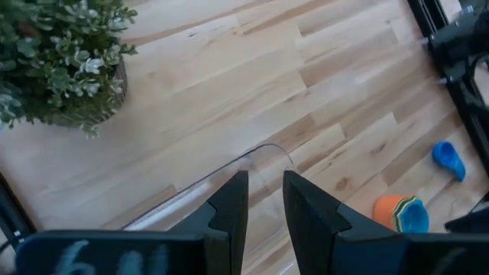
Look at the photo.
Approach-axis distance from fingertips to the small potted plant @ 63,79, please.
About 9.1 cm
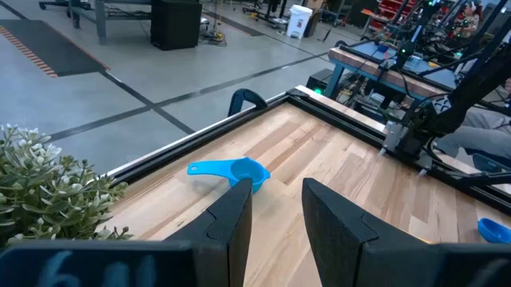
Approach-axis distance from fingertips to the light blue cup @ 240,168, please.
About 32.4 cm
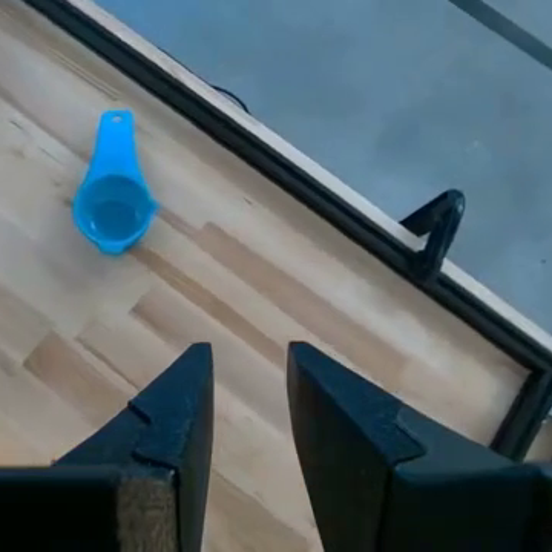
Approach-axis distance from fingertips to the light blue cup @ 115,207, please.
About 34.0 cm
